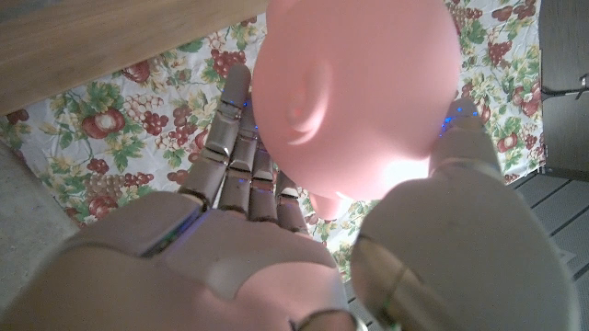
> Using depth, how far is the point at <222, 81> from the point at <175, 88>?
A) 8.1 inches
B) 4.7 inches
B
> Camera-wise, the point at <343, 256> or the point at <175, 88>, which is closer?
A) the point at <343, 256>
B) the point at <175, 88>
B
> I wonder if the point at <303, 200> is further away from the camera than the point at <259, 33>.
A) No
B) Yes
B
